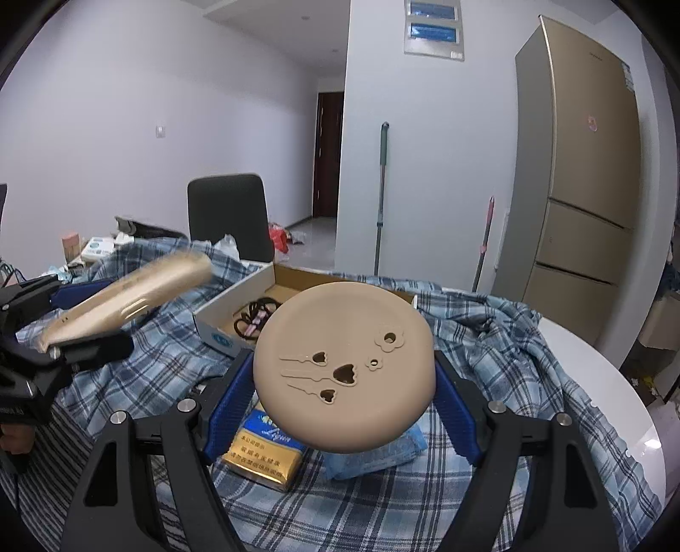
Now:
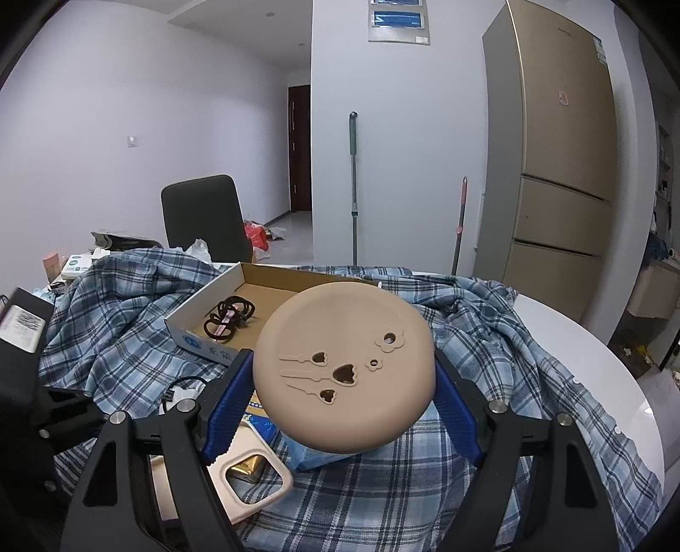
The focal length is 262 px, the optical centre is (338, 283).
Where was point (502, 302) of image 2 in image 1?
[530, 324]
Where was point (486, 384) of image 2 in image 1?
[517, 402]
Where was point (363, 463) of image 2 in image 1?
[398, 475]
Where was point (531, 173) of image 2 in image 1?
[557, 198]
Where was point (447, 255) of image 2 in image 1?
[469, 273]
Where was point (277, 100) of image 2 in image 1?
[307, 104]
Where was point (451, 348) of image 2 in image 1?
[484, 366]
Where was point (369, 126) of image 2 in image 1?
[400, 138]
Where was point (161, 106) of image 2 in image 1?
[192, 100]
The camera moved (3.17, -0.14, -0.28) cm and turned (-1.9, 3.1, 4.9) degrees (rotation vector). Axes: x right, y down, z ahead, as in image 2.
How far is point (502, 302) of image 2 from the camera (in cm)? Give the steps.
Match in image 1: (530, 324)
Lens distortion: too large to triangulate
Depth by eye ~ 32.8 cm
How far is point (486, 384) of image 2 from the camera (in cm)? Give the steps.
Match in image 1: (517, 402)
Lens distortion: too large to triangulate
Depth by eye ~ 20.9 cm
